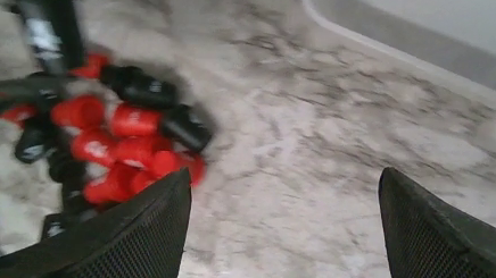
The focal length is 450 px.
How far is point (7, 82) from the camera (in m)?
0.220
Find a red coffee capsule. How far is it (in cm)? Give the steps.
Position in the image: (92, 145)
Edges: (73, 140), (113, 150)
Span in pixels = sqrt((113 - 73)**2 + (150 - 140)**2) = 41 px
Actual span ~ 4.0 cm
Depth = focal length * actual span / span in pixels = 450 * 4.0 / 41 = 43.9 cm
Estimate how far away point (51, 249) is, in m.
0.083
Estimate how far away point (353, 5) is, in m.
0.400
